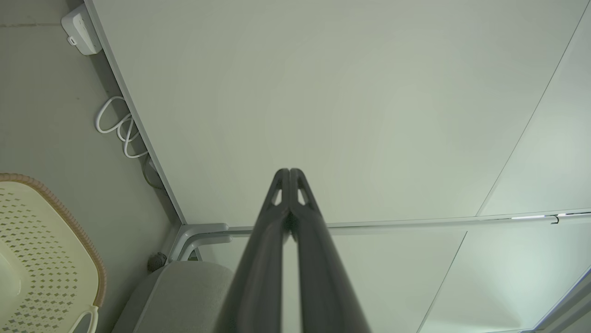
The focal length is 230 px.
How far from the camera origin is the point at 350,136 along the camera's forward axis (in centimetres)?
68.0

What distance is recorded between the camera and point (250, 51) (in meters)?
0.545

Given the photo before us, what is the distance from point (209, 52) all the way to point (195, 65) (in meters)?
0.049

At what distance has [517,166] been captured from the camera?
2.384 ft

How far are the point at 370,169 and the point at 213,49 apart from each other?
1.901ft

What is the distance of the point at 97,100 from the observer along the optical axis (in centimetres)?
58.3

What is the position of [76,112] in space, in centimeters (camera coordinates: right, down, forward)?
(-52.5, -11.5, 52.3)

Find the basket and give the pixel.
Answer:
(41, 249)

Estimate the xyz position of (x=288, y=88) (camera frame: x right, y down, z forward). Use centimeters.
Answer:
(-1.4, -19.1, 59.8)

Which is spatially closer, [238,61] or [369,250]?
[238,61]

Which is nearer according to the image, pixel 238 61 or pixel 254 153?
pixel 238 61

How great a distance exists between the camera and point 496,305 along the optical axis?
1217 mm

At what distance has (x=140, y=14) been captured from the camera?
1.626 ft

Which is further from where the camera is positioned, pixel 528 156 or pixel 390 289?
pixel 390 289

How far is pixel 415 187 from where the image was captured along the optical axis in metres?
0.793

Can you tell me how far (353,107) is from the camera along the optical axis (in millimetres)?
630

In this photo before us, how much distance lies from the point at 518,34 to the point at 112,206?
115.3cm

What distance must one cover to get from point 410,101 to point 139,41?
2.330 ft
